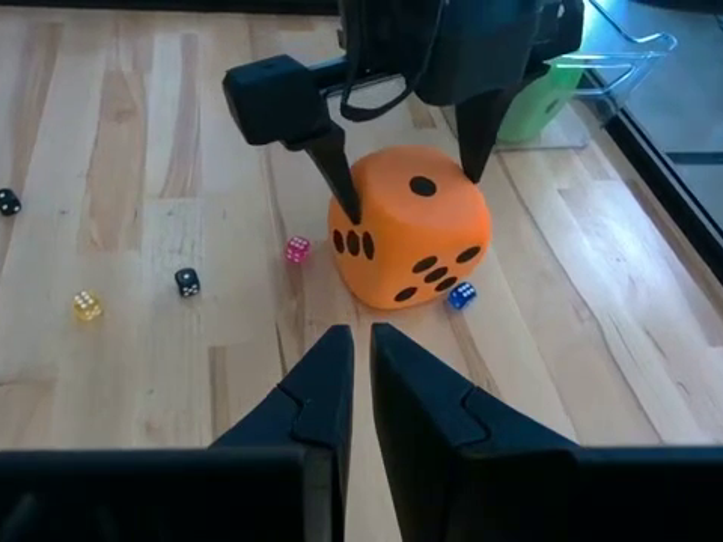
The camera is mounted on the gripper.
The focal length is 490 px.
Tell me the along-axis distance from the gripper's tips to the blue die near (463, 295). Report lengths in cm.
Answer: Approximately 21.7 centimetres.
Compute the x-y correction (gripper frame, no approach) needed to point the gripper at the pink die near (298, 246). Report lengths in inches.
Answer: To center the pink die near (298, 246) on the tool axis, the gripper moves 1.1 inches left and 2.0 inches down.
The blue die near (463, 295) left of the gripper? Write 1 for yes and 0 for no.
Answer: 0
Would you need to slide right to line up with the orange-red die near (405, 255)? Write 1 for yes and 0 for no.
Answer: 1
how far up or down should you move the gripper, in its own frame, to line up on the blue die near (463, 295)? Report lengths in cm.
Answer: The gripper's vertical error to the blue die near (463, 295), expressed in its own frame, is 8.1 centimetres down.
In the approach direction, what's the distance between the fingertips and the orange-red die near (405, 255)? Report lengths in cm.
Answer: The orange-red die near (405, 255) is 17.7 centimetres ahead.
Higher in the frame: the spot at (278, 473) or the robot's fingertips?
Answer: The robot's fingertips are higher in the frame.
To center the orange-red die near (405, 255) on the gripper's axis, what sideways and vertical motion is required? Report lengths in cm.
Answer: The gripper should go 3.6 centimetres right and 3.8 centimetres down.
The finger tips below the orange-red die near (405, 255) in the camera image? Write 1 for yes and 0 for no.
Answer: 1.
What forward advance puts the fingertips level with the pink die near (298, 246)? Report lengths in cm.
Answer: Looks like 23.4 centimetres.
